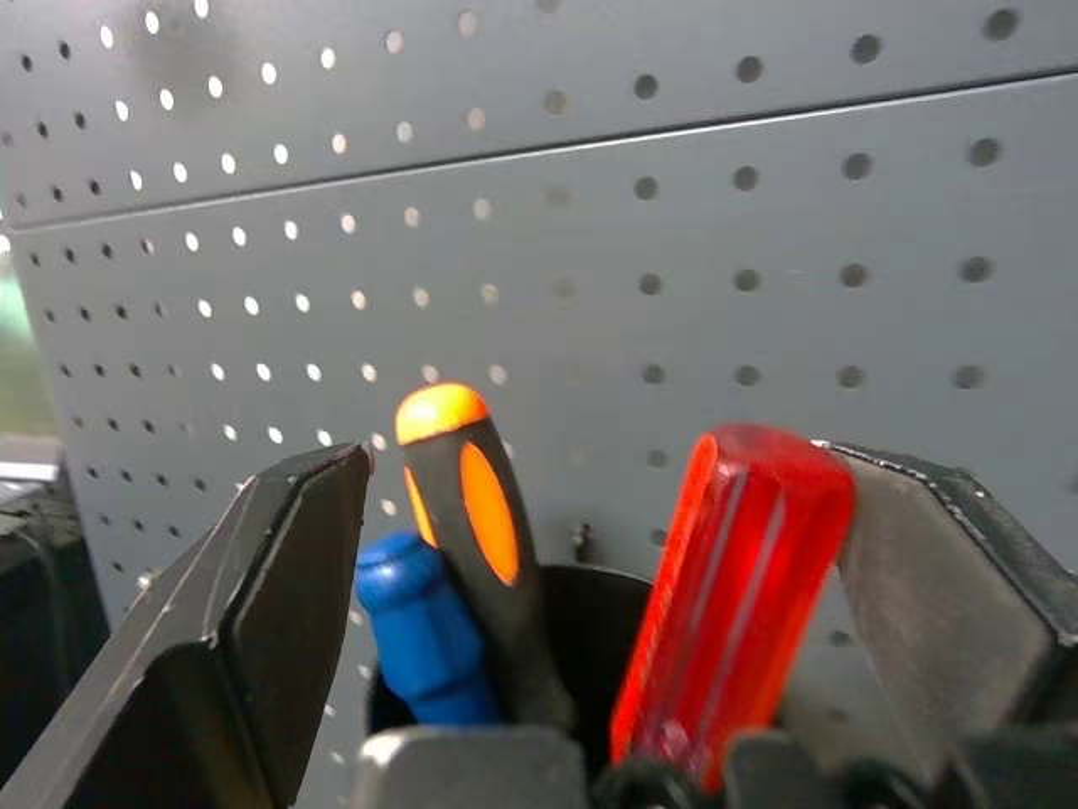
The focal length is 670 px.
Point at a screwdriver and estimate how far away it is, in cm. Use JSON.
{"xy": [728, 580], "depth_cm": 9.4}
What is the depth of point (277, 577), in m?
0.070
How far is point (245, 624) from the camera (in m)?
0.064
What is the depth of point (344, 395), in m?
0.229
